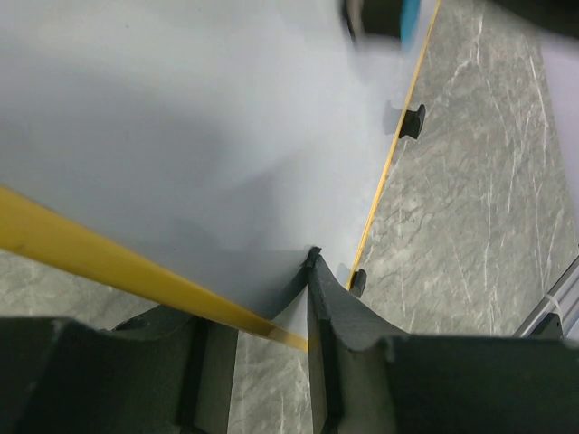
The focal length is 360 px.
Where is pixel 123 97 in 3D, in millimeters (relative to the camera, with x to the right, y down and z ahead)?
(-28, -21, 60)

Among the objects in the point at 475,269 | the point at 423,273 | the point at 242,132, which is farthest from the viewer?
the point at 475,269

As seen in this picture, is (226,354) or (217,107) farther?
(226,354)

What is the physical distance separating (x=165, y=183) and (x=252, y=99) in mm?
35

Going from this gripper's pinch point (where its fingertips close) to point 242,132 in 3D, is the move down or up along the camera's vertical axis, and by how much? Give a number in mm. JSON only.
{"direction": "up", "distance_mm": 40}

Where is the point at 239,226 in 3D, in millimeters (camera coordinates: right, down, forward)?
(-13, 2, 98)

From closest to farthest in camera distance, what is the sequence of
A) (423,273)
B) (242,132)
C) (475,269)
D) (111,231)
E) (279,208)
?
(111,231), (242,132), (279,208), (423,273), (475,269)

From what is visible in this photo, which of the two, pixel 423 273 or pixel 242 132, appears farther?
pixel 423 273

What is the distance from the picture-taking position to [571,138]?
523 mm

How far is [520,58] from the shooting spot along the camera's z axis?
0.46 m

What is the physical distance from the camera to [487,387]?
0.03 metres

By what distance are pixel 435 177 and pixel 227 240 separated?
0.998ft

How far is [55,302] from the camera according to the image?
17.3 cm

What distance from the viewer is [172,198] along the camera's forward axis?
0.240 ft

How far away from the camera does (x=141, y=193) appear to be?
0.216ft

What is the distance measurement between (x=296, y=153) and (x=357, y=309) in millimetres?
58

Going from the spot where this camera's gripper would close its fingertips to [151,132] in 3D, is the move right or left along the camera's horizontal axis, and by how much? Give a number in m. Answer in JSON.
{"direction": "left", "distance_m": 0.020}

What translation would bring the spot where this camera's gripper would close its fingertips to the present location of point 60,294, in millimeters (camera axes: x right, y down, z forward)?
(-107, 20, 25)

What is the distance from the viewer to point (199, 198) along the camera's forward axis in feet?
0.27

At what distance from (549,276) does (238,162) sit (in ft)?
1.81

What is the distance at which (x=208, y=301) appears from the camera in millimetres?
83

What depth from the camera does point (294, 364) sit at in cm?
24.9

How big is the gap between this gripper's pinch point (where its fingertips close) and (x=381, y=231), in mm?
174

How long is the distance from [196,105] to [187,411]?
0.06m

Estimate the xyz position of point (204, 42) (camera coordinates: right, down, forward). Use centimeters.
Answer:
(-1.7, -3.7, 7.3)

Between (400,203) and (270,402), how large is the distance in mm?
194

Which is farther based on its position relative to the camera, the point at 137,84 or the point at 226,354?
the point at 226,354
